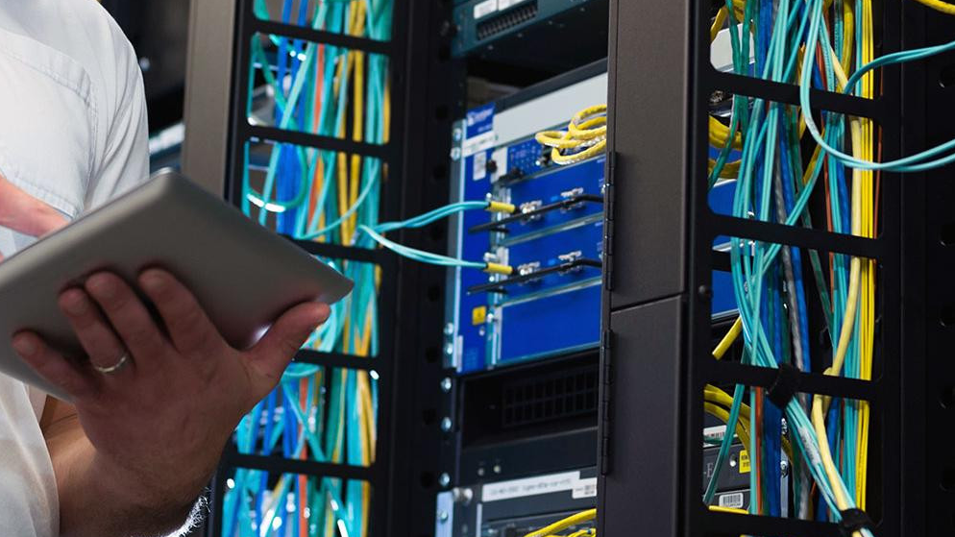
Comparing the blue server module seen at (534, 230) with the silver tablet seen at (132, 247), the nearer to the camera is the silver tablet.
